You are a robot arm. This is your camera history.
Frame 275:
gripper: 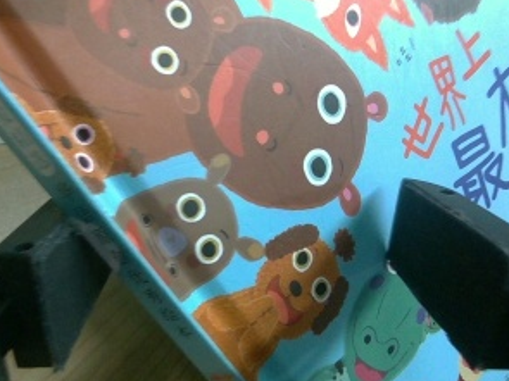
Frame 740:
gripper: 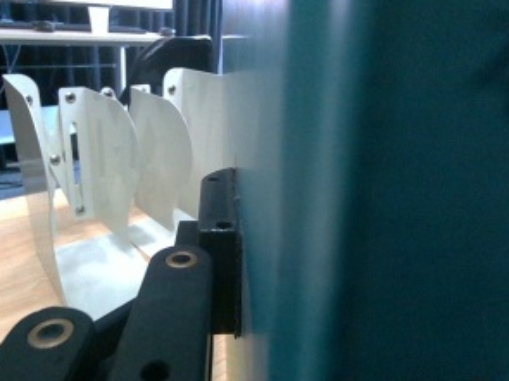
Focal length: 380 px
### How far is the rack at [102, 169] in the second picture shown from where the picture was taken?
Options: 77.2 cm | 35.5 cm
35.5 cm

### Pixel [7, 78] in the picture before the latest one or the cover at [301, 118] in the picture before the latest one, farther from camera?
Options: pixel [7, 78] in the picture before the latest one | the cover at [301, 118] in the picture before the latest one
the cover at [301, 118] in the picture before the latest one

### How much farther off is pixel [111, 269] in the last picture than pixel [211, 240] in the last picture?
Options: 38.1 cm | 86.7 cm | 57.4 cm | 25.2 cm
25.2 cm

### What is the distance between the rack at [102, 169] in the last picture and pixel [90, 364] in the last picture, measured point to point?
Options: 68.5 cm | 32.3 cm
32.3 cm

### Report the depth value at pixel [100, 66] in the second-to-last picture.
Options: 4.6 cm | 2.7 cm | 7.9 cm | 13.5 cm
7.9 cm

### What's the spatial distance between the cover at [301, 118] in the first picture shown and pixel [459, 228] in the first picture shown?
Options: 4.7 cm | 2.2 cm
4.7 cm

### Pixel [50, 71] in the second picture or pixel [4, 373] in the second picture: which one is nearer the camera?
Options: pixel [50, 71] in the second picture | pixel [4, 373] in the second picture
pixel [4, 373] in the second picture

